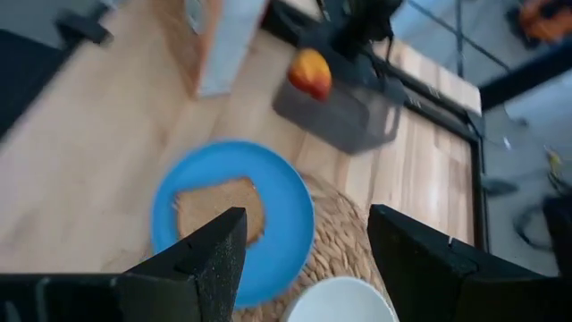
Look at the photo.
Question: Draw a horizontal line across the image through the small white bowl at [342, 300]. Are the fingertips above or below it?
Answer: above

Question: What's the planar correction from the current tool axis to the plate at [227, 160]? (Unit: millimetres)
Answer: left 85, then down 73

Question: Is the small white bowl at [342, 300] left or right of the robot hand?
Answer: right

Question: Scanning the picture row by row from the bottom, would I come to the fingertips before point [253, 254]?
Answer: no

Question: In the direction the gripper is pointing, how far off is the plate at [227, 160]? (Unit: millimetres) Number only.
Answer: 258

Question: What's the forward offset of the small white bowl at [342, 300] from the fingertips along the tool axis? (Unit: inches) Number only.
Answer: 6.7

